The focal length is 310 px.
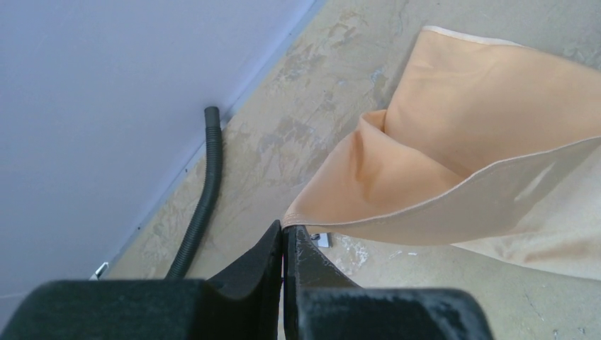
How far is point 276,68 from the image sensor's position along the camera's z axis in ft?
1.507

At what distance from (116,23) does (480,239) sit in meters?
0.443

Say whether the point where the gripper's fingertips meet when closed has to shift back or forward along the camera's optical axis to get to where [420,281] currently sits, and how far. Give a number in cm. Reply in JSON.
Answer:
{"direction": "forward", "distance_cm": 18.5}

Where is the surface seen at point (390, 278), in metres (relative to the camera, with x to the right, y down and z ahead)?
(0.097, 0.120, 0.346)

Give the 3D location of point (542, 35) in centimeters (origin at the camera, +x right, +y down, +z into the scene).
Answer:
(25.5, -14.8, 32.3)

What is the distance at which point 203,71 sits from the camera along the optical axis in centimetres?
42.5

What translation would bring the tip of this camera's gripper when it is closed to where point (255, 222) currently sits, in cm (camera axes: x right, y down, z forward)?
(-6.2, 4.4, 28.2)

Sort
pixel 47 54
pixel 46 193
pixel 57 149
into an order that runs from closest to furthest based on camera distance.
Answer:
pixel 47 54 < pixel 57 149 < pixel 46 193

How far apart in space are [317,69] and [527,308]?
0.367 metres

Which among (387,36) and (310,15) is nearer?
(387,36)

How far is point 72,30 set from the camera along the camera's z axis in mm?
298

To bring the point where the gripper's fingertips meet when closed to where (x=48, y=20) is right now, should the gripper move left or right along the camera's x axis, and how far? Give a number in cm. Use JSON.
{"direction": "left", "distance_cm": 23.2}

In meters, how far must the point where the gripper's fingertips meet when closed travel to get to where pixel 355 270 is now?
0.243

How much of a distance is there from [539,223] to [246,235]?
34.4 cm

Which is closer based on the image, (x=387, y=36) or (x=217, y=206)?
(x=387, y=36)

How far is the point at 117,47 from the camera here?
1.096ft

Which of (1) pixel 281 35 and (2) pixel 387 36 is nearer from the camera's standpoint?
(2) pixel 387 36

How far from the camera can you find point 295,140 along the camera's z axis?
42.5 cm

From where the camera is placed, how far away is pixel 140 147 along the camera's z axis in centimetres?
44.0

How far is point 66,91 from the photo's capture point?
330 mm

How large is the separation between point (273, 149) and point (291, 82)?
10.1cm

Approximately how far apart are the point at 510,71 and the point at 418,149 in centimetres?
12.7

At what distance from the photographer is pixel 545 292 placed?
288mm

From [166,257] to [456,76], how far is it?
48.8 cm

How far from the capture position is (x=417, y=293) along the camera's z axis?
3.4 centimetres

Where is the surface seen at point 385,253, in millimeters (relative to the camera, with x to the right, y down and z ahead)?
(93, 94, 353)

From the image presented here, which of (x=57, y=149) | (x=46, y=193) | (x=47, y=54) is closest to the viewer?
(x=47, y=54)
